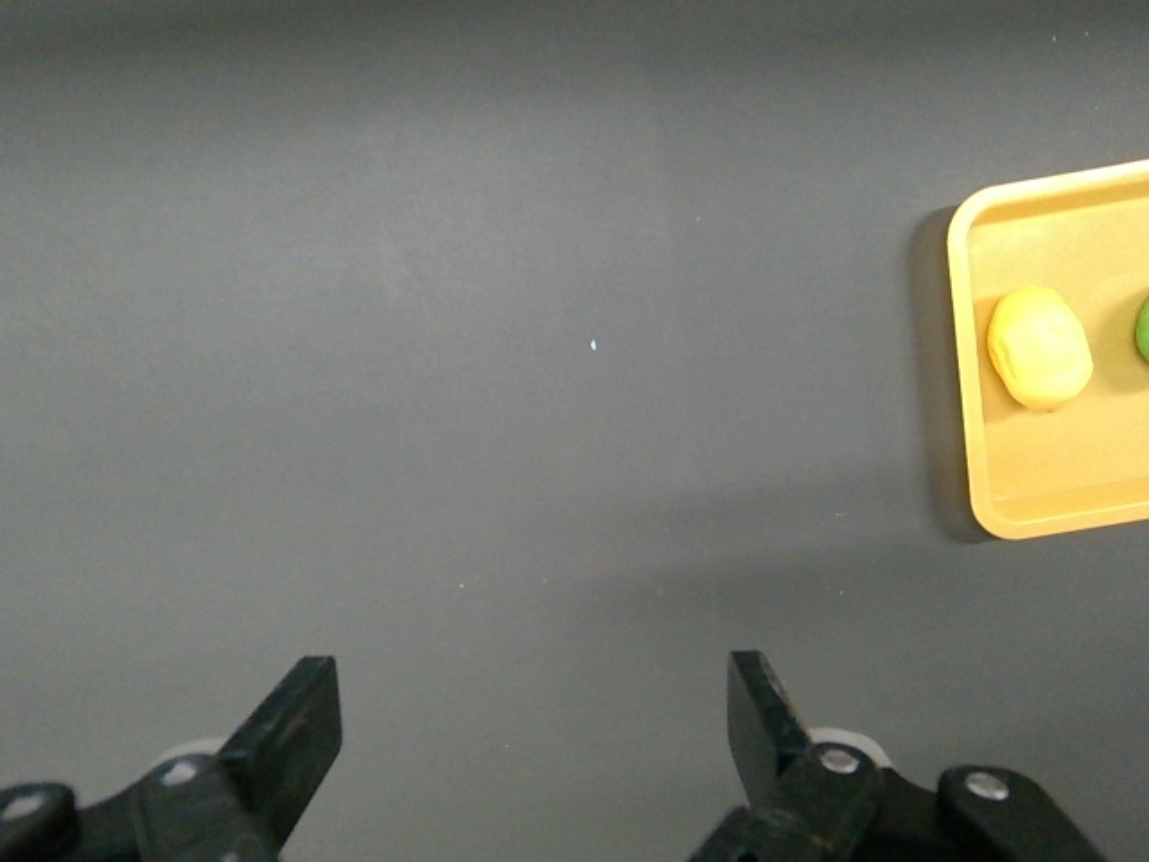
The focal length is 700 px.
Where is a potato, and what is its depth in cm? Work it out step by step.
Pixel: (1038, 347)
Edge pixels: (1011, 293), (1065, 403)
Span in pixels = √((1065 - 1011)² + (403 - 293)²) = 123 px
True span ≈ 8.5 cm
Distance = focal length · true span / span in pixels = 700 · 8.5 / 123 = 48.4 cm
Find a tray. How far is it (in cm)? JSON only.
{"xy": [1024, 485], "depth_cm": 54.3}
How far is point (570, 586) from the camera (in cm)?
56.1
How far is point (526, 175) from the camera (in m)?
0.520
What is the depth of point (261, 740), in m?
0.117
